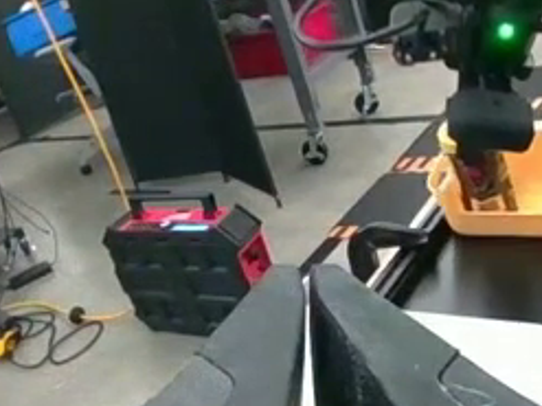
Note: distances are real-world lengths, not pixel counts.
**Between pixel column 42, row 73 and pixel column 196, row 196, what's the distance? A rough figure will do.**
About 9 ft, straight-line.

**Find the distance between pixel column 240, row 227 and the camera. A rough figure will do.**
Roughly 7 ft from the viewpoint.

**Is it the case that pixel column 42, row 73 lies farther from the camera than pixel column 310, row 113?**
Yep.

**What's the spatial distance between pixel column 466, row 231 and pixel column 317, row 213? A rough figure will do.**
About 7 ft, straight-line.

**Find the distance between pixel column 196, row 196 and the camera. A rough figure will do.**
Looks like 7 ft.

